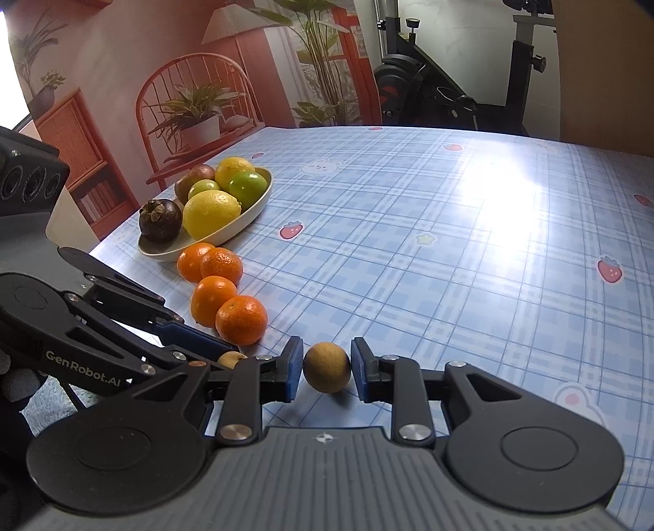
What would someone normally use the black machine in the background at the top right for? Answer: It looks like an exercise bike, which is used for indoor cycling workouts.
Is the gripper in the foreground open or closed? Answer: Its jaws are partly open, with a small gap between the blue-lined tips.
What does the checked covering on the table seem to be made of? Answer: It seems to be made of shiny plastic or vinyl.
farther from camera: the spot at <559, 189> or the spot at <97, 150>? Answer: The spot at <97, 150>.
What depth does the camera see the exercise bike at <450, 82> at? Answer: ~89 cm.
Report the depth value at the beige oval bowl at <245, 221>. Answer: ~32 cm.
